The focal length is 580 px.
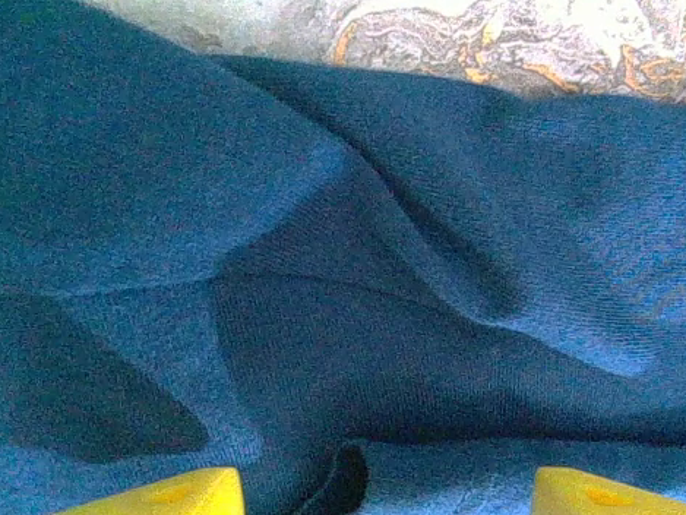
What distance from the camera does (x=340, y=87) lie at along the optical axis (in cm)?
9.1

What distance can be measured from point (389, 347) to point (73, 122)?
6.1 centimetres

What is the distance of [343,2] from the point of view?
94 mm

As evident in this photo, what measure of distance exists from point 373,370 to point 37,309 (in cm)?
5.6

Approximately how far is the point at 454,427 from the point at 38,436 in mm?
74

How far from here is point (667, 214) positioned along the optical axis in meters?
0.101

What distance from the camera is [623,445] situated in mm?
117

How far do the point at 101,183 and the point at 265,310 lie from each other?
0.032 m

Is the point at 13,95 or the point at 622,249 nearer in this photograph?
the point at 13,95

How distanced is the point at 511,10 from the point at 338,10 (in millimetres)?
30

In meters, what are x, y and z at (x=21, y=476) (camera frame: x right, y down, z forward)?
(-0.054, 0.037, 0.097)

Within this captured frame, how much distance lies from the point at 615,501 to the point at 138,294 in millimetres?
77

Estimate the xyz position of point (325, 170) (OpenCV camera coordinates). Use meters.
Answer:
(-0.003, -0.013, 0.090)

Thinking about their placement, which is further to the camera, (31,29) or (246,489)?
(246,489)

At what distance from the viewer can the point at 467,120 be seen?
9.6cm

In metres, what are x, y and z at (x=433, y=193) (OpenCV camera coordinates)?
(0.015, -0.010, 0.092)

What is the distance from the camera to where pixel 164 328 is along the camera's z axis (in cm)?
9.5

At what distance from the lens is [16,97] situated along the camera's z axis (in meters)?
0.080

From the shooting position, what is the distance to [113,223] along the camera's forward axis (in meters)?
0.084

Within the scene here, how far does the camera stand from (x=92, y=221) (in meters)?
0.084
